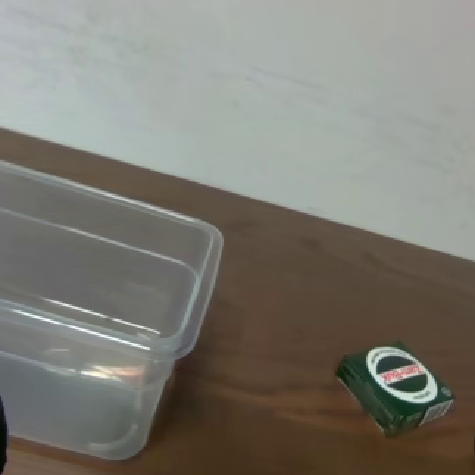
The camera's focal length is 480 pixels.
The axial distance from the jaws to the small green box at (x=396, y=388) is 0.20 m.
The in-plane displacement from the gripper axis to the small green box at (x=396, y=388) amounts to 0.11 m right and 0.16 m down.
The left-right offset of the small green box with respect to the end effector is 0.11 m right.
